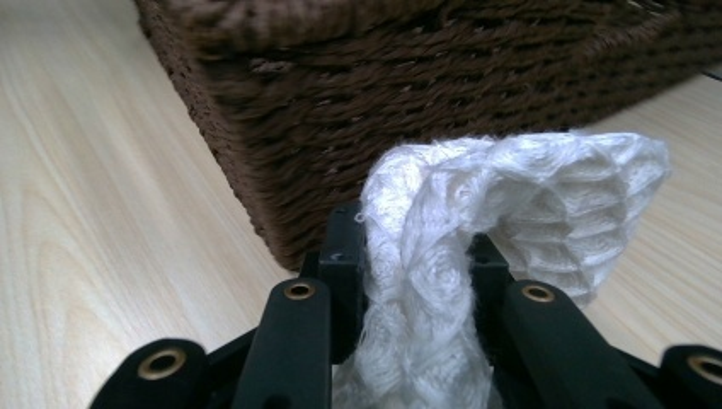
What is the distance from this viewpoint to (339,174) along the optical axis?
146 millimetres

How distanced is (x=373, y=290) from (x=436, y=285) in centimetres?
1.5

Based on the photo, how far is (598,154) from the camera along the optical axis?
0.07 meters

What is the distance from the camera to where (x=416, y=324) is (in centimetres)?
7.2

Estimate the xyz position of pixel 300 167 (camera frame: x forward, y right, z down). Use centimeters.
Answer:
(13.2, -2.1, -1.3)

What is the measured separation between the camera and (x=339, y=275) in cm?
7.5

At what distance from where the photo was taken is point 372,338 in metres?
0.08

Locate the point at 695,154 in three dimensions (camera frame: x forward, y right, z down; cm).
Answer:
(23.0, 20.9, -3.1)

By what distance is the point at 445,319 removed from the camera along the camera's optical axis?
7.0 cm

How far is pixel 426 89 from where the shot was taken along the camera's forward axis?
0.14 meters

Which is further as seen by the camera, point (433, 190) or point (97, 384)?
point (97, 384)

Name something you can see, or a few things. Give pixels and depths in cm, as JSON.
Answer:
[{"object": "cloth", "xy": [545, 186], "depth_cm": 7.8}, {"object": "basket wall", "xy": [341, 109], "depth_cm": 12.6}]

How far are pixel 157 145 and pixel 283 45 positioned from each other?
0.514 feet

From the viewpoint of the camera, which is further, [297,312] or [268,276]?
[268,276]

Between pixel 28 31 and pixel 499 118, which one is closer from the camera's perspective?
pixel 499 118

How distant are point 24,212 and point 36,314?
0.06 metres

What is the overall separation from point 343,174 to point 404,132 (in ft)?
0.10

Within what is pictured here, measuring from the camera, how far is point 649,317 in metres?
0.16
